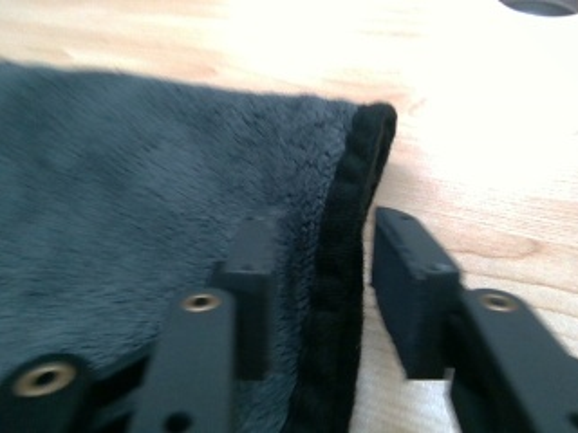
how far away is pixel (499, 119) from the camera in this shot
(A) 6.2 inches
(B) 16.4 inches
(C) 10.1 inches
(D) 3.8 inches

A

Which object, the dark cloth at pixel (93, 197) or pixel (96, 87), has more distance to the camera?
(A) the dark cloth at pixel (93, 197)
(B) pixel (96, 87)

B

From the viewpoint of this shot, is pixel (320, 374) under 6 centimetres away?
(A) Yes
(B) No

B

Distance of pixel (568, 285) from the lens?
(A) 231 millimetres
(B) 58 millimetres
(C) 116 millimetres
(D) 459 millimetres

C

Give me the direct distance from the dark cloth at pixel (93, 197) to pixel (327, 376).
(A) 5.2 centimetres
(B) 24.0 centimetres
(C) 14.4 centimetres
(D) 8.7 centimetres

D

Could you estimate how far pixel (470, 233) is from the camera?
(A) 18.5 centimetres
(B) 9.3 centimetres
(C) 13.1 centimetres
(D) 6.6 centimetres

C

